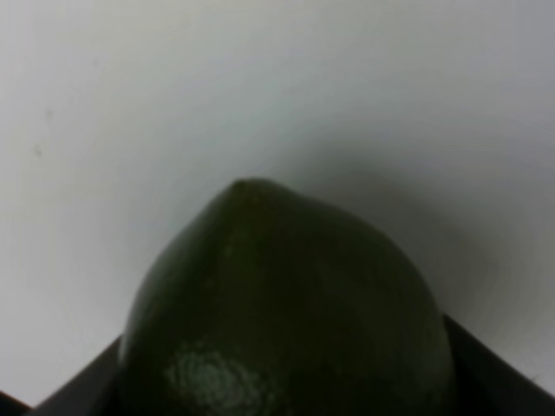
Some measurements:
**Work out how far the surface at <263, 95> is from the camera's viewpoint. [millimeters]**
about 116 mm

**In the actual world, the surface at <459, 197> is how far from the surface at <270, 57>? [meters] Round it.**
about 0.05 m

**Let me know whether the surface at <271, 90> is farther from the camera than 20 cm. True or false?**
false

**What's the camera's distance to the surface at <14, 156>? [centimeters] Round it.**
about 13 cm

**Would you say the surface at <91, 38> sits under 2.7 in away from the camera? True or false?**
false

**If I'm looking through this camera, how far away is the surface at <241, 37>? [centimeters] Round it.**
about 11 cm

